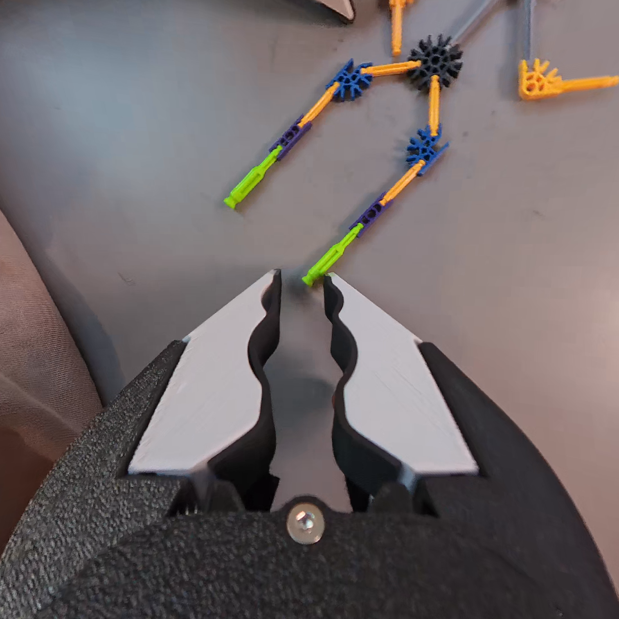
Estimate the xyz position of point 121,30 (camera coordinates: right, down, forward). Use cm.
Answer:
(-9.5, -14.2, 16.8)

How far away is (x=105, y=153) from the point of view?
171 millimetres

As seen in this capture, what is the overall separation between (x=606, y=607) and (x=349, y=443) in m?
0.04

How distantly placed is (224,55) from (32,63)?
0.11 m

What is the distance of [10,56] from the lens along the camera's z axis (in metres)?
0.18

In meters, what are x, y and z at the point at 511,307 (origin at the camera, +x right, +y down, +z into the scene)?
(0.089, -0.001, 0.146)

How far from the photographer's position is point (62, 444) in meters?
0.14

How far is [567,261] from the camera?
14.2cm

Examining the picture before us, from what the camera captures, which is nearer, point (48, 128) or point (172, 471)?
point (172, 471)

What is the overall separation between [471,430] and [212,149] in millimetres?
163

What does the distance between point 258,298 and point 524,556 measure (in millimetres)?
92

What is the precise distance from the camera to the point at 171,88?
0.543ft

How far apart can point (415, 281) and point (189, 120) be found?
13.6cm

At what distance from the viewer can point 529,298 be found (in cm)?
14.5

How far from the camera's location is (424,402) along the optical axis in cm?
7.7

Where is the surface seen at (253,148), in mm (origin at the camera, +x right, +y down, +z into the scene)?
(-27, -78, 161)

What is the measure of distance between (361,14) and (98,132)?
14.2 cm

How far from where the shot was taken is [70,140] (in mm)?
174

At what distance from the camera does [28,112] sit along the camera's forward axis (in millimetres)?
177

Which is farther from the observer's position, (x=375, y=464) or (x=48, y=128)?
(x=48, y=128)
